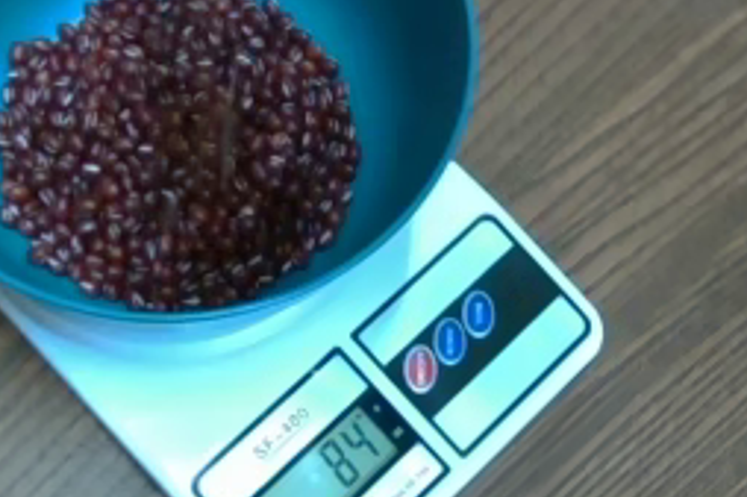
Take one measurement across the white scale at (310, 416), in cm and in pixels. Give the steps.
True size ≈ 14.9 cm
Opposite edges: (143, 464), (466, 177)
Apparent size = √((466 - 143)² + (464 - 177)²) = 432 px
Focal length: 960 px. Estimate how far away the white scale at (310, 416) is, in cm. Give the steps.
Depth = focal length · true size / apparent size = 960 · 14.9 / 432 = 33.1 cm
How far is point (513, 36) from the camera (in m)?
0.378
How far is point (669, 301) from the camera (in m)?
0.351
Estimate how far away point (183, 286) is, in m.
0.292
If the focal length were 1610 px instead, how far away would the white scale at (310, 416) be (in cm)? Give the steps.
Depth = focal length · true size / apparent size = 1610 · 14.9 / 432 = 55.5 cm
